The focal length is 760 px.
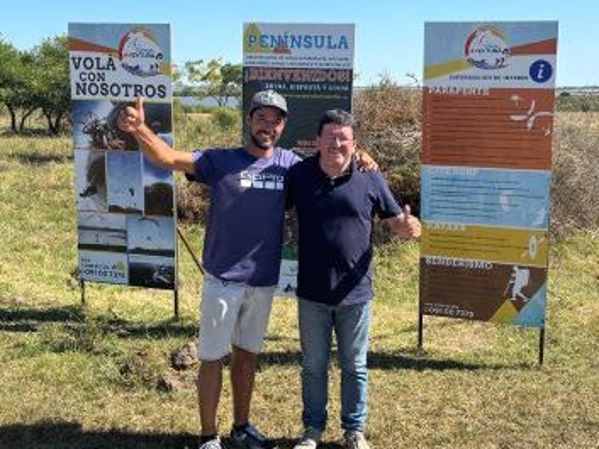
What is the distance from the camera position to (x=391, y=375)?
20.3 feet

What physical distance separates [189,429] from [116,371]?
1250mm

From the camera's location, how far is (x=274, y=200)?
4.22 metres

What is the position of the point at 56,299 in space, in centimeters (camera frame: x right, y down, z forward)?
(-262, 80, 846)

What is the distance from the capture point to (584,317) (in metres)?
7.84

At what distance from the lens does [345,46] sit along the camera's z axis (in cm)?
642

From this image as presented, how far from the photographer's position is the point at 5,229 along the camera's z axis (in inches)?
471

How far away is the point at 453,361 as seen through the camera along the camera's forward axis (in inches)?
257

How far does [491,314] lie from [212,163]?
3.31m

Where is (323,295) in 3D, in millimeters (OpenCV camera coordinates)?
(137, 400, 4332)

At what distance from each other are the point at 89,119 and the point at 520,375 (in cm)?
449

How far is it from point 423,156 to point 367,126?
6463mm

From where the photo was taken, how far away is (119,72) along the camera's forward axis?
700 cm

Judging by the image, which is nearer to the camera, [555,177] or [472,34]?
[472,34]

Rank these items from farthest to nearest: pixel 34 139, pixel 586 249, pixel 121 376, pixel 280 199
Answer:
1. pixel 34 139
2. pixel 586 249
3. pixel 121 376
4. pixel 280 199

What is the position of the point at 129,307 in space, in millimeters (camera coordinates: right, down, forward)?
(-1779, 867, 8189)

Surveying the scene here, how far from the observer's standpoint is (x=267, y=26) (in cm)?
665

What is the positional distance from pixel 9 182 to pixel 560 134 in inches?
456

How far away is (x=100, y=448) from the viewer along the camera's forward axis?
15.8 feet

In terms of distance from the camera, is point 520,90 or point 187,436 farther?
point 520,90

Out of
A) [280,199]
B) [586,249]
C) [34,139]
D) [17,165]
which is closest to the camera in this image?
[280,199]

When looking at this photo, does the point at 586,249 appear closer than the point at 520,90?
No

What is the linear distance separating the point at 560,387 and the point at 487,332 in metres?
1.56
